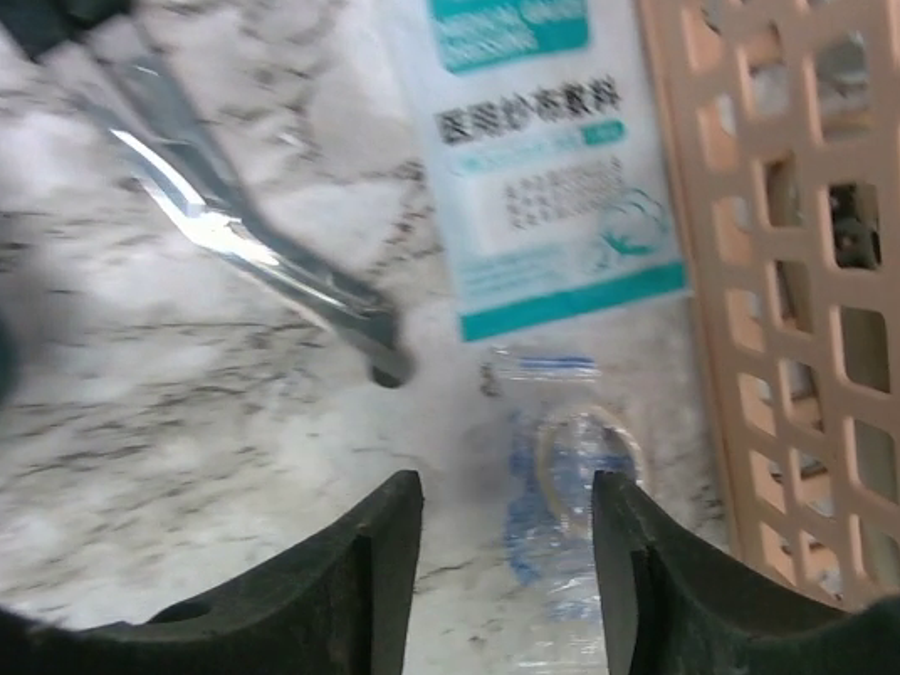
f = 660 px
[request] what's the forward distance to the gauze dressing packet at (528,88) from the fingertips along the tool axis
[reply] 2.9 in.
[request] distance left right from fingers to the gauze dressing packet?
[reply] Right 0.2 in.
